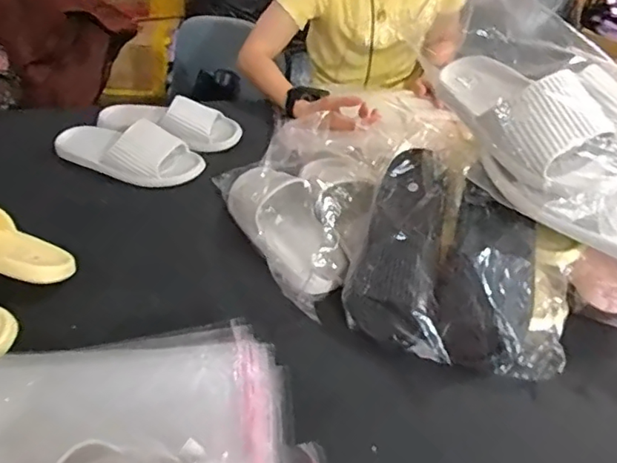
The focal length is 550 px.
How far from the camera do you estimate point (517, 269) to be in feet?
2.068

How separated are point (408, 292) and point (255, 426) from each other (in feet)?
0.776

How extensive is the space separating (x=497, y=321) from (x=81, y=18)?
146.5cm

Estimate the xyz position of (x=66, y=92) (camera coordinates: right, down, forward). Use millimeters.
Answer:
(-721, -414, 1631)

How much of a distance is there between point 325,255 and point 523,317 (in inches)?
10.09

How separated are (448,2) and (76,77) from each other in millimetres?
1077

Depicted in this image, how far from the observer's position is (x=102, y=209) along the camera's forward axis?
86.7 centimetres

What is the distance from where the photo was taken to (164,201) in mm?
871

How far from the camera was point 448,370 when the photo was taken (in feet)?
2.174

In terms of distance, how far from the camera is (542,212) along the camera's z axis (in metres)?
0.622

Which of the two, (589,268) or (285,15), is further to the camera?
(285,15)

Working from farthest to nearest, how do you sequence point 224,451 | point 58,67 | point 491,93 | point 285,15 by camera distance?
point 58,67
point 285,15
point 491,93
point 224,451

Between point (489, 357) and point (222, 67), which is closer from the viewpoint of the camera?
point (489, 357)

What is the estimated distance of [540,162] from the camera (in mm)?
591

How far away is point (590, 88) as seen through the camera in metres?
0.613

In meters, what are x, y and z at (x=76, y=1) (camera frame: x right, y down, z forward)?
(-0.650, -0.644, 1.535)

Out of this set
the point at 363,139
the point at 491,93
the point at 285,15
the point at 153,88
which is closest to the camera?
the point at 491,93

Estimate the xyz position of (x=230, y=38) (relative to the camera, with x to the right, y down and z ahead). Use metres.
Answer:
(-0.224, -0.552, 1.565)

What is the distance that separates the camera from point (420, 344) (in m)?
0.665

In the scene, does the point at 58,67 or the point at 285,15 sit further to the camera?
the point at 58,67

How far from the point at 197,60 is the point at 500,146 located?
1.191m

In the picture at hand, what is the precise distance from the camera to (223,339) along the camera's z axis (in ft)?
2.009

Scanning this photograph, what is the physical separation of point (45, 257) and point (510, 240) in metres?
0.595
